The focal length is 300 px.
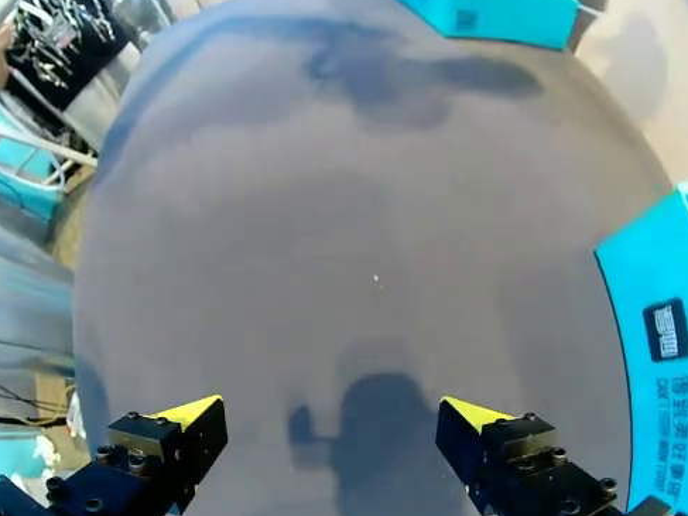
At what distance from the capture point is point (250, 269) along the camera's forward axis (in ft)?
0.880

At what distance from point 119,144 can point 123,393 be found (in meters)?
0.410

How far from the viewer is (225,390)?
0.756 feet

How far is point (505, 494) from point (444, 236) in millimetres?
229

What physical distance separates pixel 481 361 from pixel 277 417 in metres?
0.178

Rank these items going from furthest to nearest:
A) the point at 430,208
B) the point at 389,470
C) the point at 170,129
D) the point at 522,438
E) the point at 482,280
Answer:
the point at 170,129 → the point at 430,208 → the point at 482,280 → the point at 389,470 → the point at 522,438

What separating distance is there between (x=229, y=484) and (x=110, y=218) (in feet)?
1.220

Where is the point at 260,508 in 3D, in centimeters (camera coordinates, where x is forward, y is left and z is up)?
(18.8, 7.4, -22.1)

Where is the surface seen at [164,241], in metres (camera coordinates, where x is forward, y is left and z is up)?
(0.294, 0.202, 0.025)

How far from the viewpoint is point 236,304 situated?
258mm

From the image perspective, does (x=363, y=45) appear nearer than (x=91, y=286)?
No

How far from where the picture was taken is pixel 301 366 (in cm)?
23.3

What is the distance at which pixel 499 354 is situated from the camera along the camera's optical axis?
21.8cm

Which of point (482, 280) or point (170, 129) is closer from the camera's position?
point (482, 280)

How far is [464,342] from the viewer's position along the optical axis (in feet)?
0.739

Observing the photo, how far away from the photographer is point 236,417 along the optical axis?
221mm

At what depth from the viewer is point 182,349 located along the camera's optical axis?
0.248 meters

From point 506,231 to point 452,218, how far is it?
5.6cm

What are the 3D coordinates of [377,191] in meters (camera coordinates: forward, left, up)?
(0.282, -0.033, 0.065)

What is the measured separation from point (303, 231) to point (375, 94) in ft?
0.682

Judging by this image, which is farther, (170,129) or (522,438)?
(170,129)

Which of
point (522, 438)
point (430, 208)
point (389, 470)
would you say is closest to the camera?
point (522, 438)

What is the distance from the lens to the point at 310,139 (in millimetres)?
316
